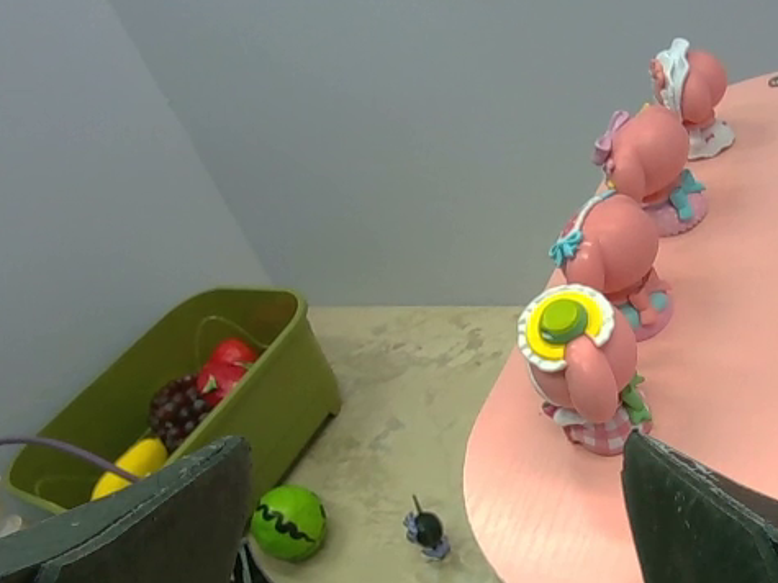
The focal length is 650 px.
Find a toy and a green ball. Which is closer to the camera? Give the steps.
Toy: pixel (690, 77), depth ≈ 33.4 cm
Green ball: pixel (289, 519), depth ≈ 68.4 cm
Comparison: 33.4 < 68.4
Answer: toy
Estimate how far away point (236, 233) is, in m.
1.100
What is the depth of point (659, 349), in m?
0.264
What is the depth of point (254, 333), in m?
0.969
